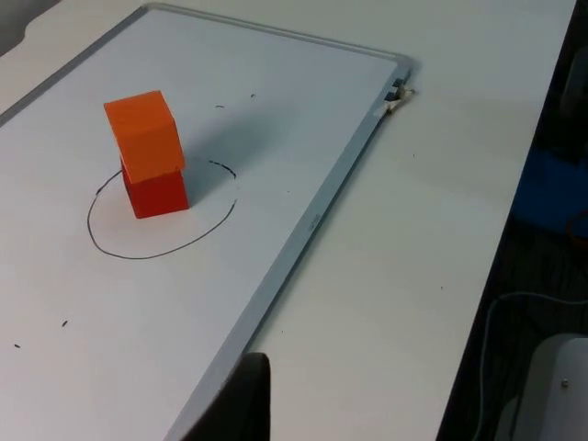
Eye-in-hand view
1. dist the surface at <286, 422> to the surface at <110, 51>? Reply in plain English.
Around 53.9 cm.
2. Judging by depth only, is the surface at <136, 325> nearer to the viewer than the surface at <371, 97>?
Yep
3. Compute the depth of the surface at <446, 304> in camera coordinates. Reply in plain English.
Somewhere near 46.4 cm.
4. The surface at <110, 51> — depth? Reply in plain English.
Maybe 72.6 cm.
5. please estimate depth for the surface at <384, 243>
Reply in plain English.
Looks like 50.8 cm.
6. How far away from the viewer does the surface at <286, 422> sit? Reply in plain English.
Depth: 40.3 cm.
